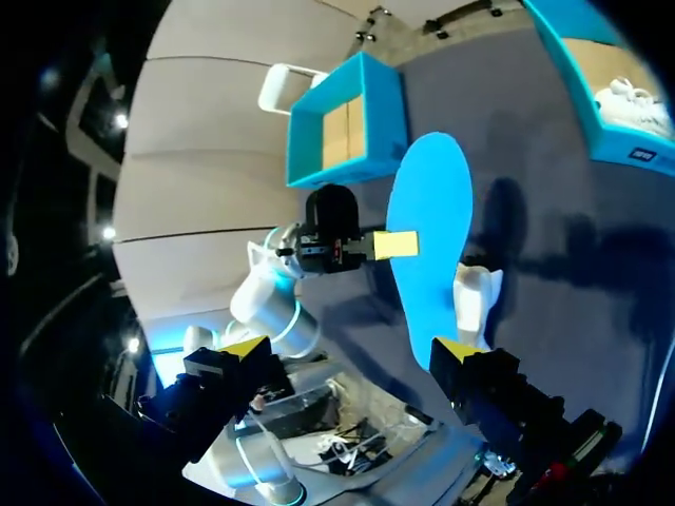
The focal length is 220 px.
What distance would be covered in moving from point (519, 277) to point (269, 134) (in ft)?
6.416

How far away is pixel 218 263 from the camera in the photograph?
1.465 m

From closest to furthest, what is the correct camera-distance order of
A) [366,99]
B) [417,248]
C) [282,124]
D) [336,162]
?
[417,248], [366,99], [336,162], [282,124]

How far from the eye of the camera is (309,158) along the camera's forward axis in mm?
701

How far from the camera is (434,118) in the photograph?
404 mm

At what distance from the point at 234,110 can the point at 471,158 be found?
5.868 feet

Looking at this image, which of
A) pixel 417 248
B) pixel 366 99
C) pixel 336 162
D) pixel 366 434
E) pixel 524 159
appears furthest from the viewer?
pixel 366 434

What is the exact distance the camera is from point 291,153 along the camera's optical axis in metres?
0.653

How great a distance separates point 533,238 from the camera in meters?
0.293

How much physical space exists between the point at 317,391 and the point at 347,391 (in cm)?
40.1

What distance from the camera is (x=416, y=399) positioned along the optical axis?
52.5 centimetres

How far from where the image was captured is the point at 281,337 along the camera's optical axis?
1.183ft

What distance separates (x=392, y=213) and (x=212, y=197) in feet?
5.217

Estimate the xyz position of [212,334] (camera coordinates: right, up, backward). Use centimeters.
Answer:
(-41.9, -22.7, -54.5)

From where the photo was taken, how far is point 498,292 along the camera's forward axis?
34.8 cm

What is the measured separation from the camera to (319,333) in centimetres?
41.5

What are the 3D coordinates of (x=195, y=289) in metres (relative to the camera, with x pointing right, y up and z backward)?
(-1.252, -0.241, -1.450)

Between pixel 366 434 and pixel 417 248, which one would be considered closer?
pixel 417 248

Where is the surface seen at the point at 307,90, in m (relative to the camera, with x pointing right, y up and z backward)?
(-0.403, 1.533, -1.554)

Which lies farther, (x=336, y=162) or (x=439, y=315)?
(x=336, y=162)

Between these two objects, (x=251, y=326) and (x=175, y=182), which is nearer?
(x=251, y=326)

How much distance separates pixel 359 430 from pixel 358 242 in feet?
8.588

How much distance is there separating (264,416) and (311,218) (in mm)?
2632
